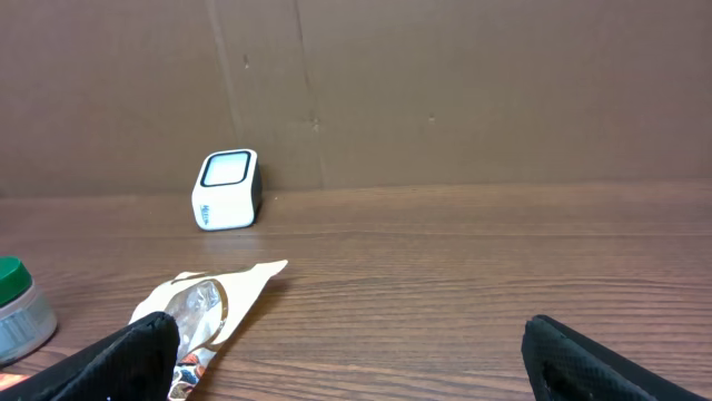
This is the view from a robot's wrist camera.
1. Which is closer to your fingertips, the packet near x=206, y=300 or the jar?
packet
